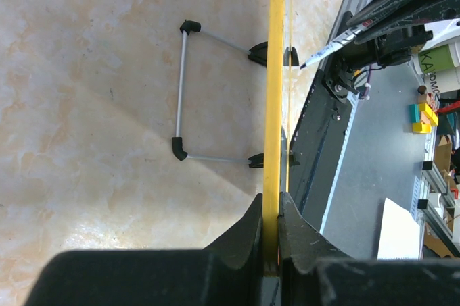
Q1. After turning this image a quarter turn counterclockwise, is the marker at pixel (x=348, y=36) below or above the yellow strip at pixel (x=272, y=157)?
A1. Above

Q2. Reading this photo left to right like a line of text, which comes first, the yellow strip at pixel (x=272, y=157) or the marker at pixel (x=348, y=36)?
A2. The yellow strip

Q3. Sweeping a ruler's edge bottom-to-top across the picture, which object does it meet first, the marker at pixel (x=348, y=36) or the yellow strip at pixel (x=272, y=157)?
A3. The yellow strip

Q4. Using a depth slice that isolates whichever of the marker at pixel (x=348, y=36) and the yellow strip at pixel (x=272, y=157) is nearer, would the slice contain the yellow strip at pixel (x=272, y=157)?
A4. Yes

